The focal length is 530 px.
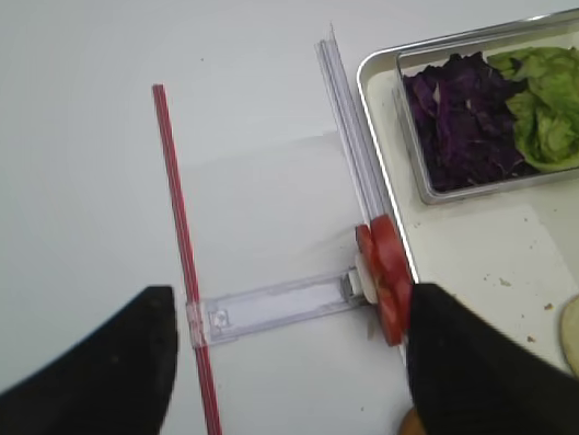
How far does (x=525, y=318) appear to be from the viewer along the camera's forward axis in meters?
0.45

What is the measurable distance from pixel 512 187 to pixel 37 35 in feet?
1.54

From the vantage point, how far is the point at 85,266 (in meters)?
0.47

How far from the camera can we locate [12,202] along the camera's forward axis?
484 millimetres

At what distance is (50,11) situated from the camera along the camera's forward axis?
0.53m

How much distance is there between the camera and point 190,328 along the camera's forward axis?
453 millimetres

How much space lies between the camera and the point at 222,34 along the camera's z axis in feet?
1.70

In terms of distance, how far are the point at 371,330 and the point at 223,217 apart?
15.9 centimetres

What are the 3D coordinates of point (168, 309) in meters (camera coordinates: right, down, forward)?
(-0.025, 0.019, 0.112)

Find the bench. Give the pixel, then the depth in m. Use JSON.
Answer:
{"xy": [58, 180], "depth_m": 0.488}

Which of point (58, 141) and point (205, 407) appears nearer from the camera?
point (205, 407)

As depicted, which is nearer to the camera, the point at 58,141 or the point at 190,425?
the point at 190,425

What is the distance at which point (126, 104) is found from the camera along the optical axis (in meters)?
0.50

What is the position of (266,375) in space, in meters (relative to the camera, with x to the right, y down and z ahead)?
(-0.019, 0.128, 0.443)

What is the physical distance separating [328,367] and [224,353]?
8.6cm

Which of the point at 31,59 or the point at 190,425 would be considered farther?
the point at 31,59

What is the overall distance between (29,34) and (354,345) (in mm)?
428

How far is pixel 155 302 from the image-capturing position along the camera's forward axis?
0.346 ft
